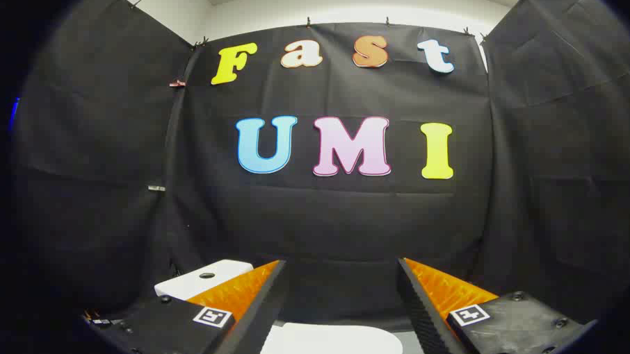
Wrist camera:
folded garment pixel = No folded garment in this image.
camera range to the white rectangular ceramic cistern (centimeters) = 53.4
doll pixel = Doll not visible.
